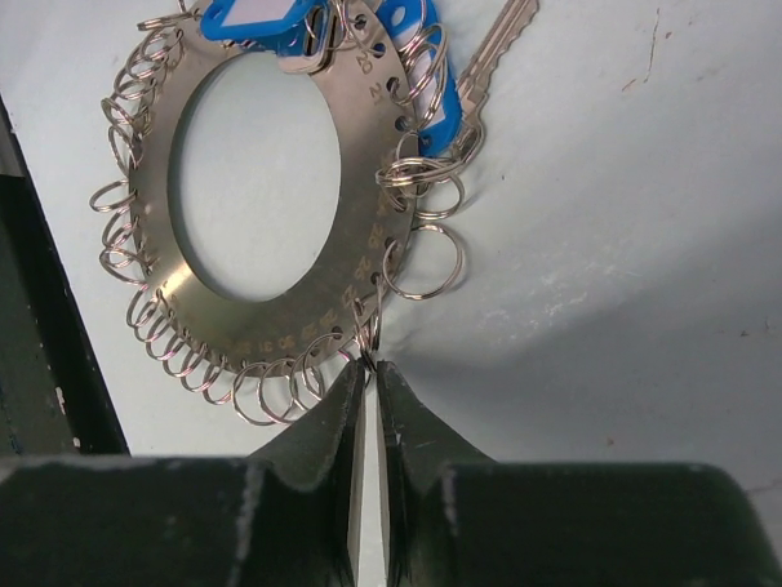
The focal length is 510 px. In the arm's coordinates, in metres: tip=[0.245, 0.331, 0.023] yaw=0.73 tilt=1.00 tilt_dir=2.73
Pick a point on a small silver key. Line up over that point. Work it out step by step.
Small silver key: at (474, 74)
Where the gripper would land: (387, 366)
Error right in the image ≈ 0.031 m
Error up in the image ≈ 0.081 m
Image right, in the arm's axes = (cos(yaw), sin(yaw)) = (cos(0.73), sin(0.73)) = (0.745, 0.667)
Image up, in the arm's axes = (-sin(yaw), cos(yaw)) = (-0.667, 0.745)
Move = error right × image right + error up × image up = 0.031 × (0.745, 0.667) + 0.081 × (-0.667, 0.745) = (-0.031, 0.081) m
Target = tip + move = (0.245, 0.331) + (-0.031, 0.081) = (0.214, 0.412) m
Length of the move = √((-0.031)² + 0.081²) = 0.087 m
Lined up before the move (within 0.02 m)? 0.087 ≥ 0.02, so no
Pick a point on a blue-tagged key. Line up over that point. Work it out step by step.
Blue-tagged key: at (404, 29)
Where the gripper would land: (387, 366)
Error right in the image ≈ 0.010 m
Error up in the image ≈ 0.098 m
Image right, in the arm's axes = (cos(yaw), sin(yaw)) = (cos(0.73), sin(0.73)) = (0.745, 0.667)
Image up, in the arm's axes = (-sin(yaw), cos(yaw)) = (-0.667, 0.745)
Move = error right × image right + error up × image up = 0.010 × (0.745, 0.667) + 0.098 × (-0.667, 0.745) = (-0.058, 0.080) m
Target = tip + move = (0.245, 0.331) + (-0.058, 0.080) = (0.187, 0.411) m
Length of the move = √((-0.058)² + 0.080²) = 0.099 m
Lined up before the move (within 0.02 m)? 0.099 ≥ 0.02, so no
